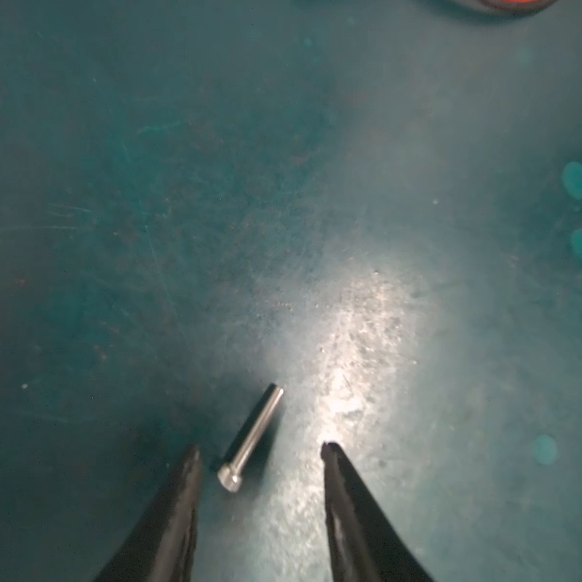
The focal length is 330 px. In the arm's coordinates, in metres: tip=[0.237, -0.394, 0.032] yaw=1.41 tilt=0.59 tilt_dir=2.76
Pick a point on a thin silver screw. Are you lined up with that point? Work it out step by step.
Thin silver screw: pixel (250, 438)
Going straight down, the gripper lands at: (249, 442)
Offset right in the image ≈ 0.000 m
Offset up in the image ≈ 0.002 m
Image right, in the arm's axes = (cos(yaw), sin(yaw)) = (cos(1.41), sin(1.41)) = (0.160, 0.987)
Image up, in the arm's axes = (-sin(yaw), cos(yaw)) = (-0.987, 0.160)
Move = offset right · image right + offset up · image up = 0.000 · (0.160, 0.987) + 0.002 · (-0.987, 0.160) = (-0.002, 0.000) m
Target = tip + move = (0.237, -0.394) + (-0.002, 0.000) = (0.235, -0.394) m
Length of the move = √((-0.002)² + 0.000²) = 0.002 m
Lined up (within 0.02 m)? 0.002 < 0.02, so yes
